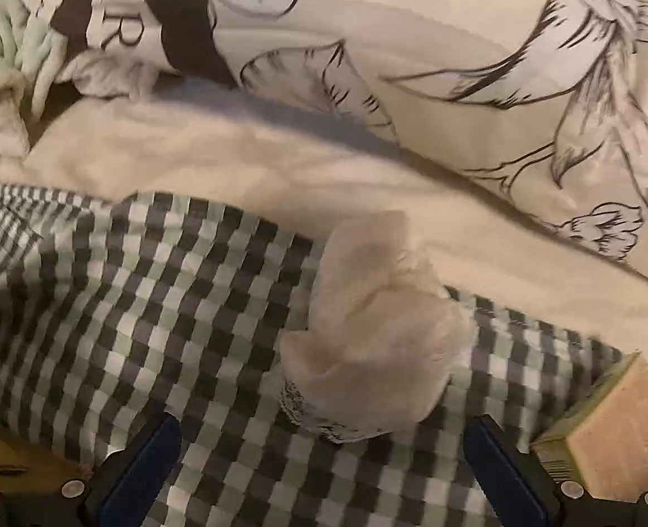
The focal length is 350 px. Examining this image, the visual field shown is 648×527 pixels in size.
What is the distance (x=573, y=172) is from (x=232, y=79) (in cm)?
17.8

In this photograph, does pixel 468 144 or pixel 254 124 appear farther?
pixel 254 124

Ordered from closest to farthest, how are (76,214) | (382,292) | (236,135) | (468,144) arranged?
(382,292) < (468,144) < (76,214) < (236,135)

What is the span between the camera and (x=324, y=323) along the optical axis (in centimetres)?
11.0

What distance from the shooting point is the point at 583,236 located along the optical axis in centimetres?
15.3

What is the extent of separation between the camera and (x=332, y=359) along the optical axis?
0.356 ft

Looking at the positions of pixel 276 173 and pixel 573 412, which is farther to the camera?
pixel 276 173

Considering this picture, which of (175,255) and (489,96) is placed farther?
(175,255)

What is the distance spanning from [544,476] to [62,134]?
42.3 centimetres

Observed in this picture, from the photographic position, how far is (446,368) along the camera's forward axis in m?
0.104

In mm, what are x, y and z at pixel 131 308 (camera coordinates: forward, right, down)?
(147, -93, 19)

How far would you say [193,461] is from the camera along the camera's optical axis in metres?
0.112

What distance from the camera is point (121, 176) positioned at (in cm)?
21.3

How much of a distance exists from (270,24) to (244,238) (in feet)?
0.336

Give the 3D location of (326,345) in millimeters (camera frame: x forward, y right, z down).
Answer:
(110, 1, 27)

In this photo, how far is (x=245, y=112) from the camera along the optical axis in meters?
0.245

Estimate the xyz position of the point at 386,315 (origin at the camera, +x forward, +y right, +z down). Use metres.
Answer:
(0.106, 0.020, 0.016)

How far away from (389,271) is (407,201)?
8.9 cm

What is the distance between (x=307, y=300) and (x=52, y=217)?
0.590 ft

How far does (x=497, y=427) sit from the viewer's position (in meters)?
0.088

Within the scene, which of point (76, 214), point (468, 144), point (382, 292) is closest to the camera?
point (382, 292)

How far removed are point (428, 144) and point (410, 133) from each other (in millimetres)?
10

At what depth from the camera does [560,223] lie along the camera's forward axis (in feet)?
0.508
